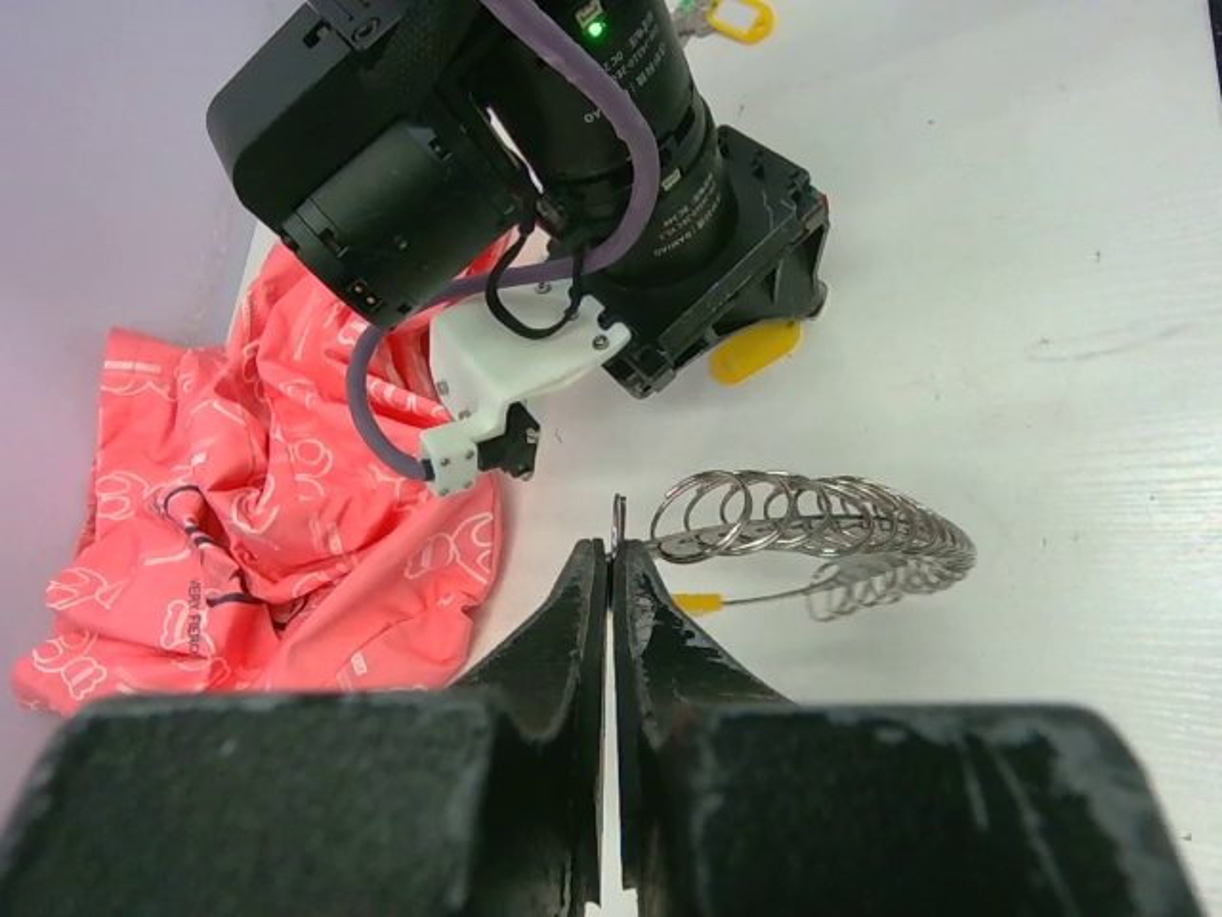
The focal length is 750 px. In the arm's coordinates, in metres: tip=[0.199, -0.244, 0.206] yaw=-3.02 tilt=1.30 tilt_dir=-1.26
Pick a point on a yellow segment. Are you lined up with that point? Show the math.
Yellow segment: at (760, 344)
Spot straight below the gripper: (882, 643)
Offset right in the picture: about -0.039 m
Offset up in the picture: about 0.144 m
Picture right, in the arm's axes = (cos(yaw), sin(yaw)) = (cos(-3.02), sin(-3.02)) = (-0.993, -0.121)
Picture up, in the arm's axes = (-sin(yaw), cos(yaw)) = (0.121, -0.993)
Move = offset right * picture right + offset up * picture up = -0.039 * (-0.993, -0.121) + 0.144 * (0.121, -0.993) = (0.056, -0.138) m
Target = tip + move = (0.199, -0.244) + (0.056, -0.138) = (0.255, -0.382) m
Distance to move = sqrt(0.056^2 + (-0.138)^2) = 0.149 m
Lined up (within 0.02 m)? 0.149 >= 0.02, so no
